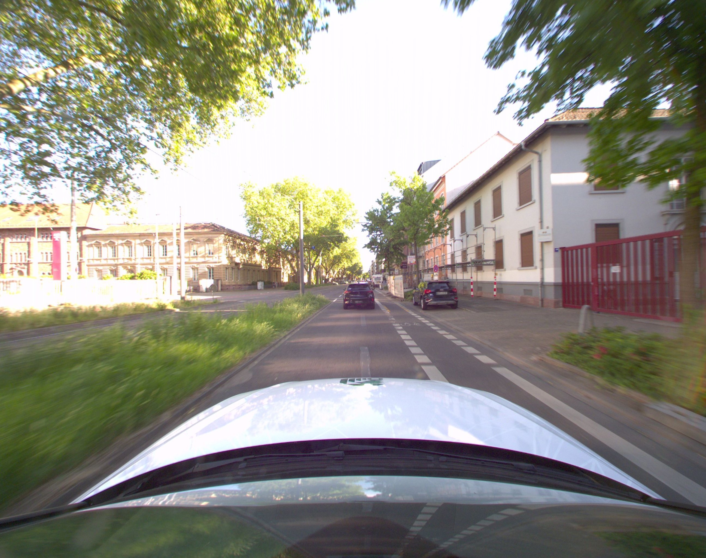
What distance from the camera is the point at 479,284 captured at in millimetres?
19284

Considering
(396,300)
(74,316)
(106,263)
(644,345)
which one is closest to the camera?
(644,345)

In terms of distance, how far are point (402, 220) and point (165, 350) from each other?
15711 mm

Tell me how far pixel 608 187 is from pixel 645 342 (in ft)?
9.05

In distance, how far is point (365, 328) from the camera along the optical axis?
27.3 ft

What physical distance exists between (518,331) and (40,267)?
71460 millimetres

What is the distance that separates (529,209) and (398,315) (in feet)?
28.8

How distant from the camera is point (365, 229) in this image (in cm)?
4083

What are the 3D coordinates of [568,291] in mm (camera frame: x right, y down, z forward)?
(9080, 593, 11422)

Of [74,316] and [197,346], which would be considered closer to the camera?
[197,346]

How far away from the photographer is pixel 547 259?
1219 centimetres

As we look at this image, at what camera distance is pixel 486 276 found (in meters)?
18.2

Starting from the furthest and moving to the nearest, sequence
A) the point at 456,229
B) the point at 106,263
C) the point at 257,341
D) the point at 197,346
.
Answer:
the point at 106,263, the point at 456,229, the point at 257,341, the point at 197,346

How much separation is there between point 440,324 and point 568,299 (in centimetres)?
663

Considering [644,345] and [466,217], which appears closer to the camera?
[644,345]

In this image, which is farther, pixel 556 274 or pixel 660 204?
pixel 556 274

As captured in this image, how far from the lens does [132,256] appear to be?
45.6 m

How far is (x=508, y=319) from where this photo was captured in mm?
9515

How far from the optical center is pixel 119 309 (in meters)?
12.3

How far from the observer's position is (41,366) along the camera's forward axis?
355 centimetres

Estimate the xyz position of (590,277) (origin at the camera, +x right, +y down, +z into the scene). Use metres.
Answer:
(9.03, 0.01, 10.28)

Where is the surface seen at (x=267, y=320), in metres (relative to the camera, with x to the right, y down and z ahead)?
(-2.75, 1.27, 8.00)

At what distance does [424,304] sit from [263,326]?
9.03m
